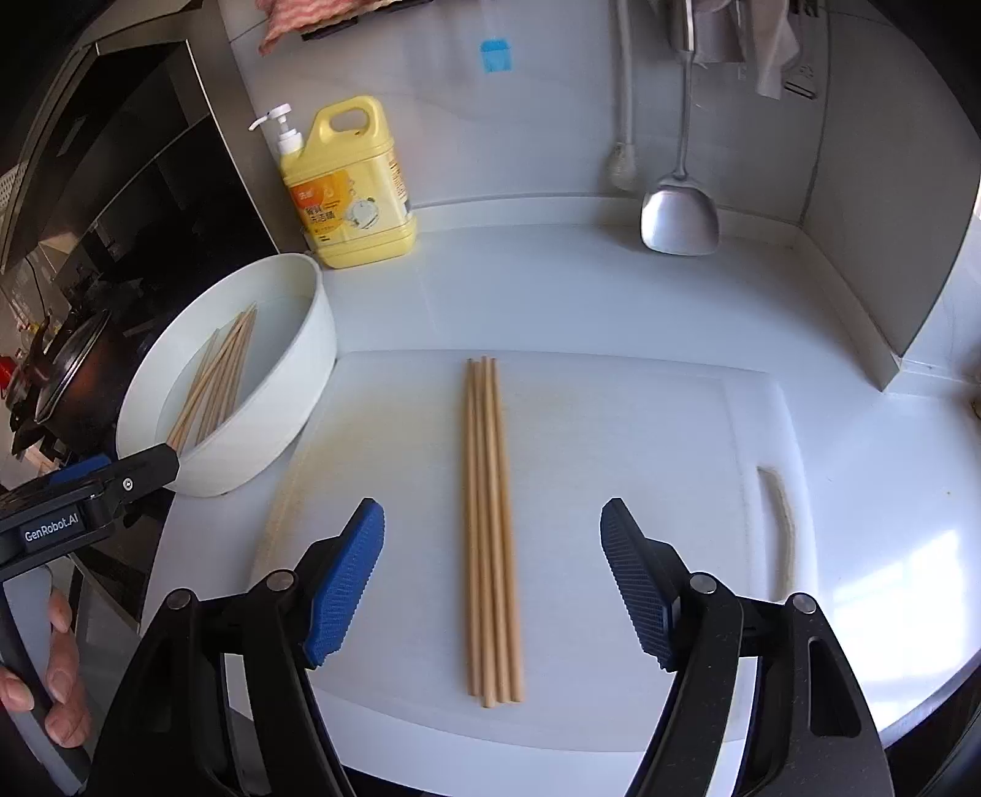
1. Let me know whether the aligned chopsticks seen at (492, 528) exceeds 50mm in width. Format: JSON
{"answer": false}
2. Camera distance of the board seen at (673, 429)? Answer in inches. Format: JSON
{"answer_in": 9.6}
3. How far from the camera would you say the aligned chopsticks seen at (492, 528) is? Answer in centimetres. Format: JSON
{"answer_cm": 21.8}
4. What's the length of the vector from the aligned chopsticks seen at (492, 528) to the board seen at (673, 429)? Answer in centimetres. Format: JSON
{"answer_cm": 14.2}
